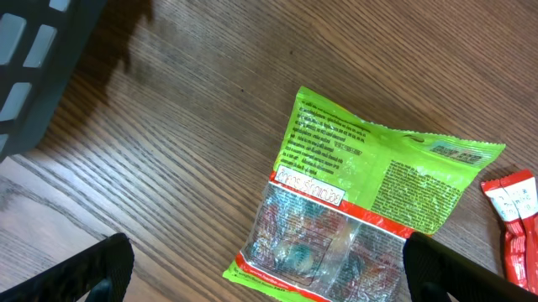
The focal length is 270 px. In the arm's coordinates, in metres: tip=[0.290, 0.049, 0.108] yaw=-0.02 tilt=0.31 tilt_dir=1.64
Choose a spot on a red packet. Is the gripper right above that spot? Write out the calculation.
Red packet: pixel (493, 191)
Where the gripper would land: (273, 177)
Offset right in the picture ≈ 0.169 m
Offset up in the picture ≈ -0.012 m
Picture right, in the arm's axes = (cos(yaw), sin(yaw)) = (cos(-0.02), sin(-0.02)) = (1.000, -0.020)
Picture up, in the arm's axes = (-sin(yaw), cos(yaw)) = (0.020, 1.000)
Move = offset right × picture right + offset up × picture up = 0.169 × (1.000, -0.020) + (-0.012) × (0.020, 1.000) = (0.169, -0.015) m
Target = tip + move = (0.290, 0.049) + (0.169, -0.015) = (0.459, 0.034) m
Distance to move = √(0.169² + (-0.015)²) = 0.170 m
Lined up (within 0.02 m)? 0.170 ≥ 0.02, so no
